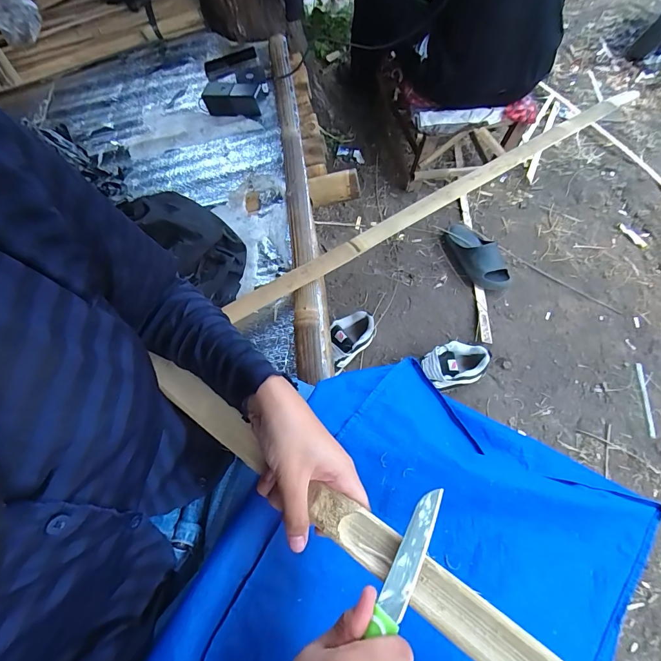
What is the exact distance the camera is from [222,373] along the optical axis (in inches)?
13.22

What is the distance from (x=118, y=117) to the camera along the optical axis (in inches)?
41.23

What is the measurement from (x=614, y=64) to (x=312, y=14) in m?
1.612

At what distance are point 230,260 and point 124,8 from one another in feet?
3.391

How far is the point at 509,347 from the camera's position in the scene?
1.133 metres

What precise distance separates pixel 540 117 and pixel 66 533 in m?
2.325

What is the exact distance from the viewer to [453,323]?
1.164 m

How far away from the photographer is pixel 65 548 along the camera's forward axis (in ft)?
0.710

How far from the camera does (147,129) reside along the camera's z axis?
39.32 inches

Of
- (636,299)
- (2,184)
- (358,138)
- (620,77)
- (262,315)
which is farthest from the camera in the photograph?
(620,77)

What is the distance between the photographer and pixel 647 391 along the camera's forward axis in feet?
3.477

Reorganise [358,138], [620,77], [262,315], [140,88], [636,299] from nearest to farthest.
[262,315] → [140,88] → [636,299] → [358,138] → [620,77]

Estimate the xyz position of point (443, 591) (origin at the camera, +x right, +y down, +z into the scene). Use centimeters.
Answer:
(8.0, 18.4, 26.3)

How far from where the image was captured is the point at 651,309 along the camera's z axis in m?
1.172

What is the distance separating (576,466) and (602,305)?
963mm

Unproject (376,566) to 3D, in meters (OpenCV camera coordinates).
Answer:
(0.034, 0.176, 0.277)

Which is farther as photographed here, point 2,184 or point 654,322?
point 654,322

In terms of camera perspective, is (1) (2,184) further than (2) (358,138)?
No

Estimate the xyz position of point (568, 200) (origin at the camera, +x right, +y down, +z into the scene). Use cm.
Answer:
(89.9, -49.0, 136.9)

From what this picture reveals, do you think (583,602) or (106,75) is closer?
(583,602)

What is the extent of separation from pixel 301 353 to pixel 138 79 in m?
1.076

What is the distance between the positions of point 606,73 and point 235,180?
7.401 feet

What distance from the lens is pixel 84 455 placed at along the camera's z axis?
222 millimetres
